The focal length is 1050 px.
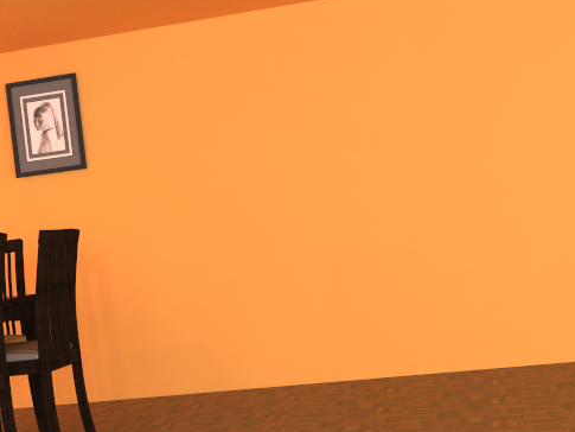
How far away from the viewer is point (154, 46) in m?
4.90

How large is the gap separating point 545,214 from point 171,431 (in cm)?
186

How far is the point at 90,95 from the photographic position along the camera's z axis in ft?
16.3

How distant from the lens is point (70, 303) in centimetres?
372

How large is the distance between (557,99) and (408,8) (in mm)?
757

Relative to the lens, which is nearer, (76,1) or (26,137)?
(76,1)

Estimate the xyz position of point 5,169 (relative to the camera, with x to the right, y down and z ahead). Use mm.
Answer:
(-1367, -227, 5047)

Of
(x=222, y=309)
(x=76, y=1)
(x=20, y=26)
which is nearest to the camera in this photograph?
(x=76, y=1)

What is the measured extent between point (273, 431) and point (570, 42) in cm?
213

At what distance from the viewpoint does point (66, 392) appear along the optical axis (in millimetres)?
4996

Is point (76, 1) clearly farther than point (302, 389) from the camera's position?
No

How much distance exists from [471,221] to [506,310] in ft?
1.36

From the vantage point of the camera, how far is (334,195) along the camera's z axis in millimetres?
4744

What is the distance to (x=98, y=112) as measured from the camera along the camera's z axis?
4.95 meters

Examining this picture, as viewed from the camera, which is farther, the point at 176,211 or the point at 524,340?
the point at 176,211

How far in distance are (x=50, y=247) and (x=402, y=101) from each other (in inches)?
72.9

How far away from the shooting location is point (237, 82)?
4823 mm

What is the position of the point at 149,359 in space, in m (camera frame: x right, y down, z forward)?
(-0.65, 0.67, 4.92)

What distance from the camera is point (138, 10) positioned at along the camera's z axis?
177 inches

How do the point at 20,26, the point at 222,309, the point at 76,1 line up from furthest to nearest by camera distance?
the point at 222,309, the point at 20,26, the point at 76,1

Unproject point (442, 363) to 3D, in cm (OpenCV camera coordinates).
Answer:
(68, 65, 466)

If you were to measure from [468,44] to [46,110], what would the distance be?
6.51 ft

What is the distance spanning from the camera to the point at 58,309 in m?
3.61
